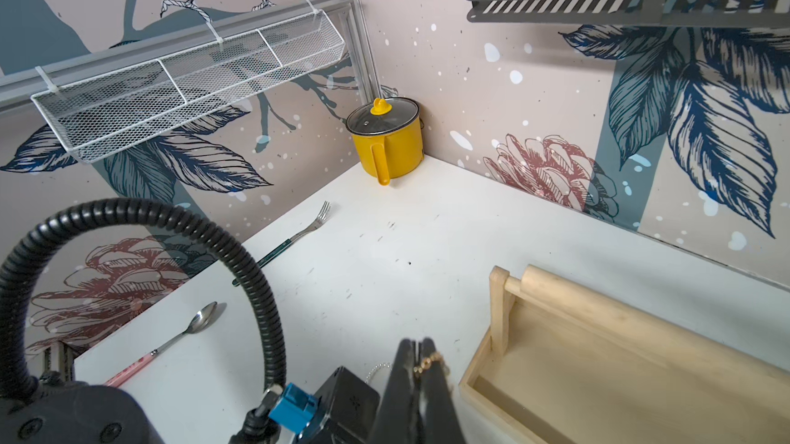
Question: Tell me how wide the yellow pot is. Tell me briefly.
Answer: About 14.9 centimetres across.

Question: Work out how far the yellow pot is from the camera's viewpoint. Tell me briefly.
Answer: Looks like 65.7 centimetres.

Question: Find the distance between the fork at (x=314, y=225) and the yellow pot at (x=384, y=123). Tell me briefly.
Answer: Approximately 24.7 centimetres.

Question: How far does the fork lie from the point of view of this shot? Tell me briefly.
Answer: Estimated at 63.1 centimetres.

